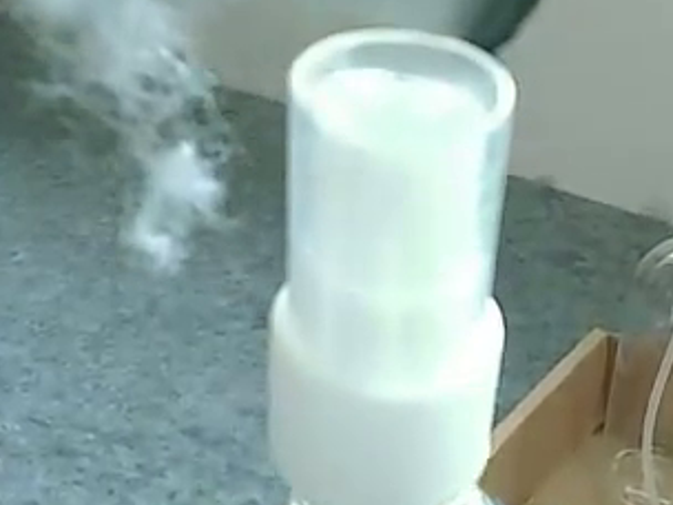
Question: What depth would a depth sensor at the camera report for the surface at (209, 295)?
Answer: About 446 mm

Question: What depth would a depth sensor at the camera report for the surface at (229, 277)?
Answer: About 460 mm

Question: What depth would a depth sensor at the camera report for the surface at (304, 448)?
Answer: About 95 mm

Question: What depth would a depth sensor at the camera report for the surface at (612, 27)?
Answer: About 482 mm

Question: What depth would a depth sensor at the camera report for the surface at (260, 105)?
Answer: About 632 mm

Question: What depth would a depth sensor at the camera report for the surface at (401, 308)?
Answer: About 84 mm

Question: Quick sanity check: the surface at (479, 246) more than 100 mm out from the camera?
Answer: No

